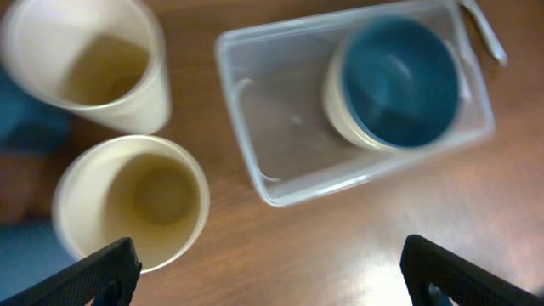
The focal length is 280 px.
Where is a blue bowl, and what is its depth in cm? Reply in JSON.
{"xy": [399, 75], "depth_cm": 40.1}
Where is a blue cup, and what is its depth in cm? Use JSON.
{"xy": [35, 123], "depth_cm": 26.3}
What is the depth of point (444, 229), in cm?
43.0
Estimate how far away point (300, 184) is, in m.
0.34
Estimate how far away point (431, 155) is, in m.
0.44
